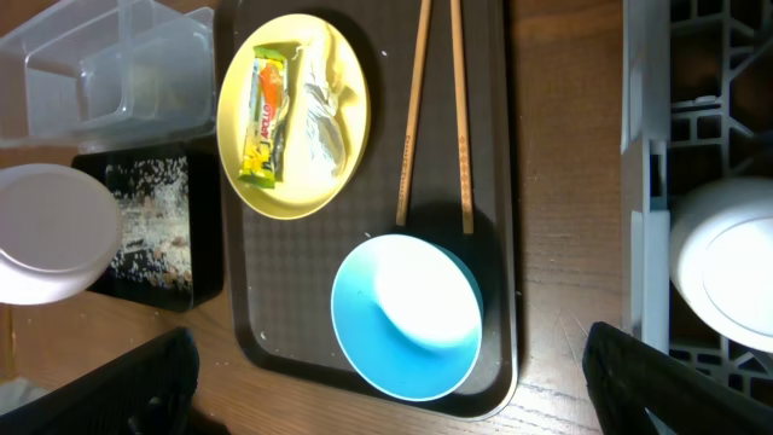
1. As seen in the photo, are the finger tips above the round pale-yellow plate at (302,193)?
no
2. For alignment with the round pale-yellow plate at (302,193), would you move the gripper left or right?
left
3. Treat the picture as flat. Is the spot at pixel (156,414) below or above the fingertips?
below
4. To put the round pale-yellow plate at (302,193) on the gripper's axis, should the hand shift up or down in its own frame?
down
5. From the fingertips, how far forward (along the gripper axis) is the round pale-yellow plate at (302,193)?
27.9 centimetres
